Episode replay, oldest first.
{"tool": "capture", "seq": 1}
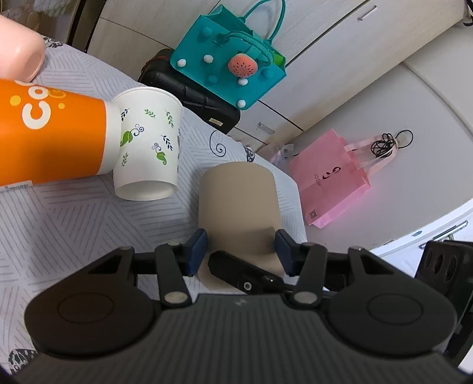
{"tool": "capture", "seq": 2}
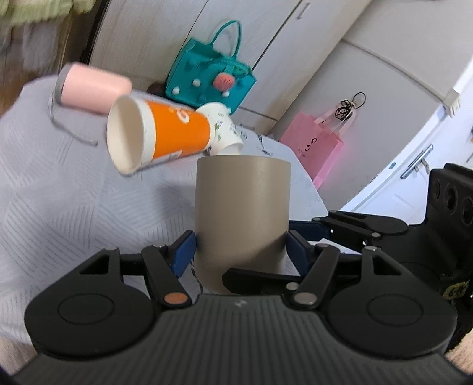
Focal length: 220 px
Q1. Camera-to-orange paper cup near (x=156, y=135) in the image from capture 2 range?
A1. Around 21.6 cm.

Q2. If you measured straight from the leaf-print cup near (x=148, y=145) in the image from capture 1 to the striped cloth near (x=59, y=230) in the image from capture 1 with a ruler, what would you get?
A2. Around 10.0 cm.

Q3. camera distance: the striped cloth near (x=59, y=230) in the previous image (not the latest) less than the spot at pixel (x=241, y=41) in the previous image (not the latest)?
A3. Yes.

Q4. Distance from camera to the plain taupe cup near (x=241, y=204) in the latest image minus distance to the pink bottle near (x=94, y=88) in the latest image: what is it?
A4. Around -10.0 cm.

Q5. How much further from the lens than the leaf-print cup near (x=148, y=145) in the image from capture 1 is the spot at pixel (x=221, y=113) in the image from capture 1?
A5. Around 52.8 cm.

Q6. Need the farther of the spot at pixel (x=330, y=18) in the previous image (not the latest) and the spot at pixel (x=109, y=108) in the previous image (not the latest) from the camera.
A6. The spot at pixel (x=330, y=18) in the previous image (not the latest).

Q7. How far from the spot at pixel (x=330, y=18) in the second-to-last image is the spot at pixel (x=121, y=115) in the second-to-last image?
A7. Around 80.2 cm.

